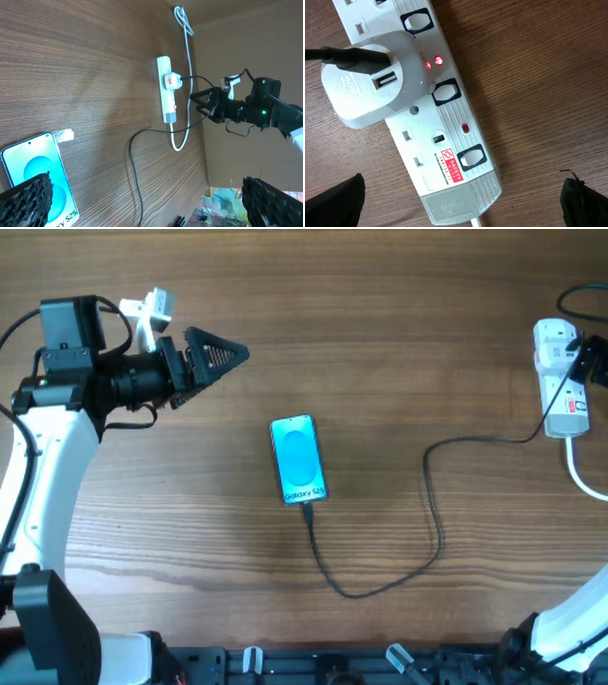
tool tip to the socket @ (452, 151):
6.2 cm
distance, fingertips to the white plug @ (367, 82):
8.2 cm
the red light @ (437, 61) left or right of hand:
left
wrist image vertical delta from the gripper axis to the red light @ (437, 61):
up: 4.3 cm
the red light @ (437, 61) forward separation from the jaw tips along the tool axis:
8.1 cm
